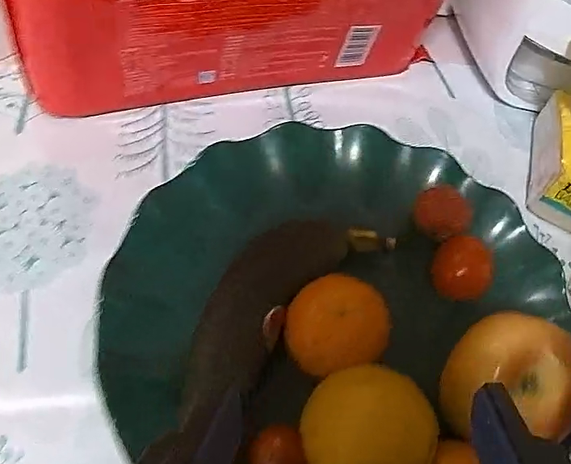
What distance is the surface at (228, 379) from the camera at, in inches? It's about 7.4in away.
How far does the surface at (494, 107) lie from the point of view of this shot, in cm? It's roughly 36.7cm from the lens.
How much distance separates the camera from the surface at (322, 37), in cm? It's 30.2cm away.
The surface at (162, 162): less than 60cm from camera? yes
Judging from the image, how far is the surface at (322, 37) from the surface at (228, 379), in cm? Just about 21.9cm.
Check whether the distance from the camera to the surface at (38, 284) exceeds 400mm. no
